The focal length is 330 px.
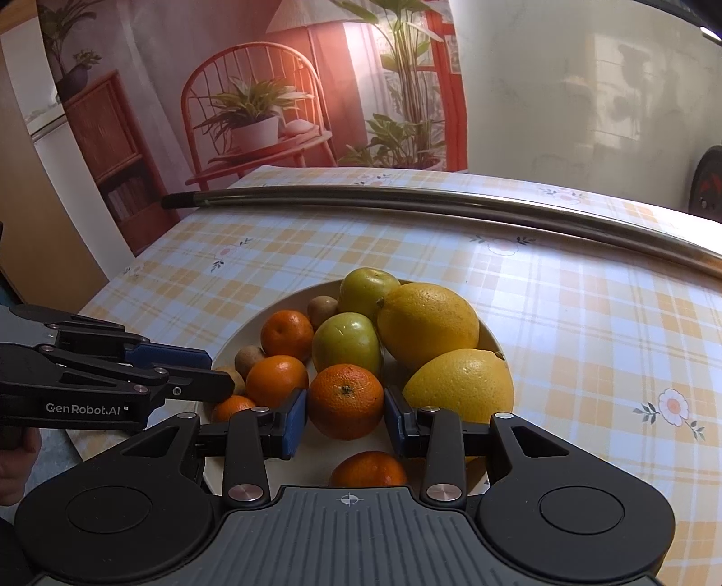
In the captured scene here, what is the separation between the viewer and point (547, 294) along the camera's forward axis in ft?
0.801

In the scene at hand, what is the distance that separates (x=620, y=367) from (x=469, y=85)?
1278 millimetres

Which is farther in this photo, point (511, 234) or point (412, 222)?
point (412, 222)

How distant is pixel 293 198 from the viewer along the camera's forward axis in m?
0.438

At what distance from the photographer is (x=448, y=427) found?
85 millimetres

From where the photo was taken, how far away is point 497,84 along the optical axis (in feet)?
3.166

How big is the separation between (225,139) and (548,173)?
1216 millimetres

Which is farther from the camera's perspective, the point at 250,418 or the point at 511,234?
the point at 511,234

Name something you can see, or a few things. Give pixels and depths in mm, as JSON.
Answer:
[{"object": "lemons", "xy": [428, 324], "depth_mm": 179}, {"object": "orange", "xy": [346, 401], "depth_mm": 129}]

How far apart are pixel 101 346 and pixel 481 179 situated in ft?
1.564

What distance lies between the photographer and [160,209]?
88.5cm

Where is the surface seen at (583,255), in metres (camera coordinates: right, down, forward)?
(0.230, -0.058, 0.266)

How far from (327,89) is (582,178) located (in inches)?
41.44

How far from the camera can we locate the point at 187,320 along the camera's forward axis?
31.4 cm

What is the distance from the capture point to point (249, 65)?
71.0 centimetres

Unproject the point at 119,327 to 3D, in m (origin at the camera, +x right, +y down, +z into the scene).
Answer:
(-0.151, 0.009, 0.187)

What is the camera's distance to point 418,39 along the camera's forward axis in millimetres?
771

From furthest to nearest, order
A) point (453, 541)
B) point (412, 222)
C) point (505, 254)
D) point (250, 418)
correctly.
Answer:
point (412, 222) > point (505, 254) > point (250, 418) > point (453, 541)
